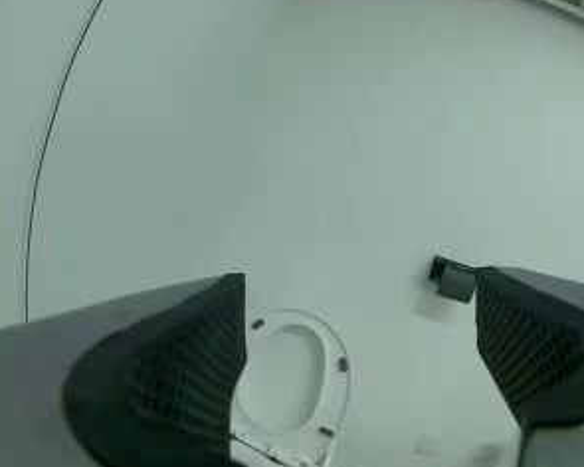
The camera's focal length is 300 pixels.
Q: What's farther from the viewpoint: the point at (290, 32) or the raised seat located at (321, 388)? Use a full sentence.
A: Between the point at (290, 32) and the raised seat located at (321, 388), the object deeper in the scene is the point at (290, 32).
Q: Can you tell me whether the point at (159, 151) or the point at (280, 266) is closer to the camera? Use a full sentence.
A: Of the point at (159, 151) and the point at (280, 266), nearest the camera position is the point at (159, 151).
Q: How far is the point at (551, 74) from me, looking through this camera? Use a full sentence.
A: The depth of the point at (551, 74) is 37.2 inches.
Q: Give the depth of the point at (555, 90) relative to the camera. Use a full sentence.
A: From where the picture was taken, the point at (555, 90) is about 37.2 inches away.
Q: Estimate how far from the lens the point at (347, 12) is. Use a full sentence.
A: In camera coordinates, the point at (347, 12) has a depth of 46.9 inches.
